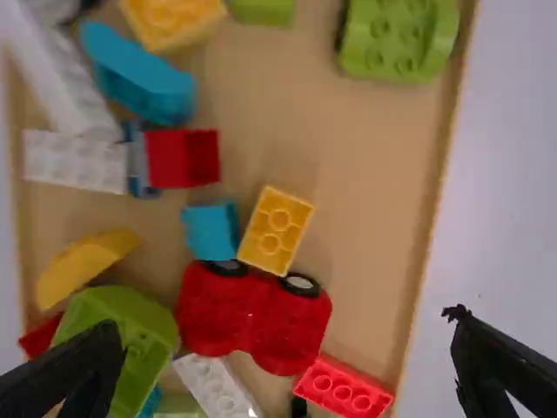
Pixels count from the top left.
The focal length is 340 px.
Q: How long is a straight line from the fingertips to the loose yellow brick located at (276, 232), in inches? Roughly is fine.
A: The loose yellow brick located at (276, 232) sits 4 inches from the gripper's fingertips.
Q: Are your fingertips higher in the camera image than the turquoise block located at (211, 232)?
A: No.
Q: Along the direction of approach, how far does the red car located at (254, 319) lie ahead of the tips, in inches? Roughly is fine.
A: The remaining forward travel before the fingers are even with the red car located at (254, 319) is 4 inches.
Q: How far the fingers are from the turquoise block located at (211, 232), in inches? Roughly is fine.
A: From the fingertips, the distance to the turquoise block located at (211, 232) comes to 5 inches.
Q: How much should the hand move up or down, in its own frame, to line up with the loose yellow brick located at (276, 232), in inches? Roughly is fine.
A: The TCP, moving up or down in the gripper's own frame to center on the loose yellow brick located at (276, 232), needs to go 1 inch down.
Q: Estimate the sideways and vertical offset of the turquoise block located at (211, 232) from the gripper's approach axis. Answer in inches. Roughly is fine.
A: The in-plane displacement from the gripper axis to the turquoise block located at (211, 232) amounts to 2 inches to the left and 1 inch down.
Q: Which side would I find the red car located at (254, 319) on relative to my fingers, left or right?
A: In this image, the red car located at (254, 319) sits on the gripper's left.
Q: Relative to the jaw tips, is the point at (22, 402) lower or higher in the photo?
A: In the photo, the point at (22, 402) appears lower than the jaw tips.
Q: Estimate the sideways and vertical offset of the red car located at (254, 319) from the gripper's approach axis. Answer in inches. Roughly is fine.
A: The in-plane displacement from the gripper axis to the red car located at (254, 319) amounts to 1 inch to the left and 3 inches down.
